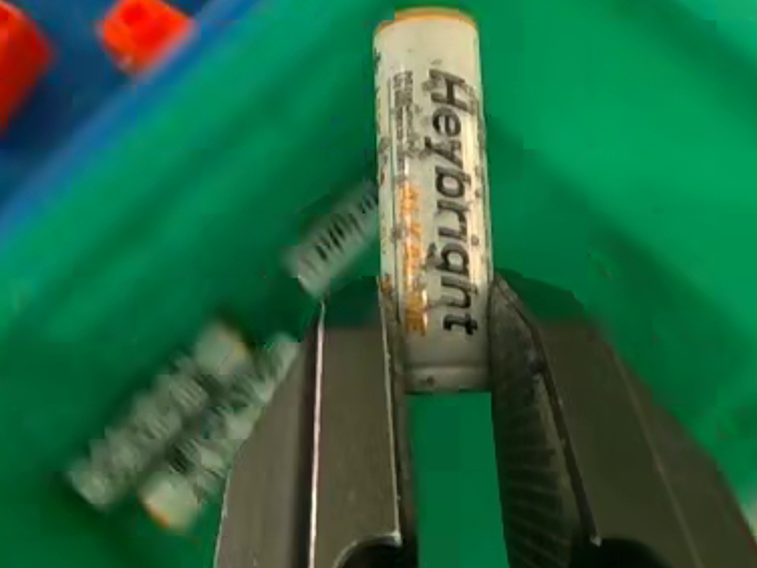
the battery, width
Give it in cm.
1.4 centimetres
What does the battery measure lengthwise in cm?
5.1 centimetres
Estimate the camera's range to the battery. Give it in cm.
10.2 centimetres
